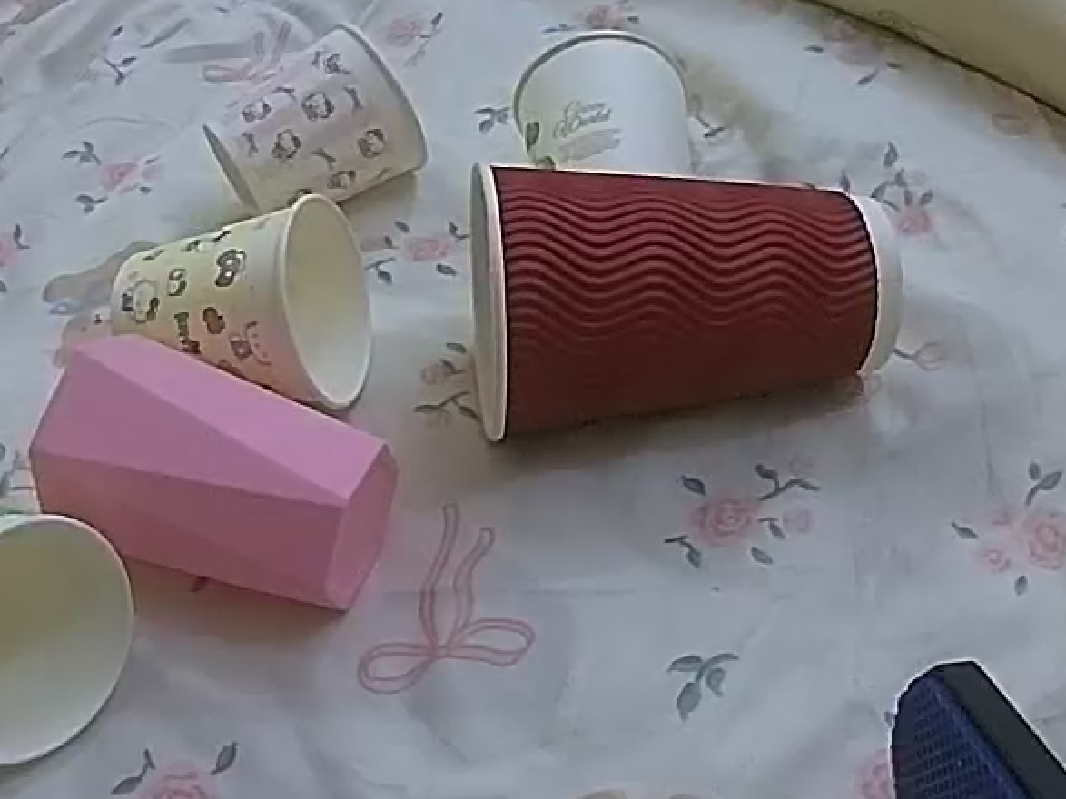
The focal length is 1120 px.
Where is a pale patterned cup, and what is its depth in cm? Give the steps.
Pixel: (333, 129)
Opposite edges: (232, 185), (398, 85)
Size in pixels = sqrt((398 - 232)^2 + (185 - 85)^2) = 194 px
Physical size: about 7.6 cm
Distance = focal length * physical size / size in pixels = 1120 * 7.6 / 194 = 43.9 cm
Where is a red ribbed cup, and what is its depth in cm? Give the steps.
Pixel: (625, 293)
Opposite edges: (685, 179), (690, 406)
Size in pixels = sqrt((690 - 685)^2 + (406 - 179)^2) = 227 px
Physical size: about 6.7 cm
Distance = focal length * physical size / size in pixels = 1120 * 6.7 / 227 = 33.1 cm
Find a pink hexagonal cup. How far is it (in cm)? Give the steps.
Pixel: (202, 473)
Opposite edges: (175, 567), (252, 385)
Size in pixels = sqrt((252 - 175)^2 + (567 - 385)^2) = 198 px
Physical size: about 5.7 cm
Distance = focal length * physical size / size in pixels = 1120 * 5.7 / 198 = 32.2 cm
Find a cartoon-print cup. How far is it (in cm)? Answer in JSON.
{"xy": [262, 302], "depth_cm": 33.9}
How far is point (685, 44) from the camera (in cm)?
48.5
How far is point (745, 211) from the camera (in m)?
0.322
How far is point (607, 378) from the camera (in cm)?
31.7
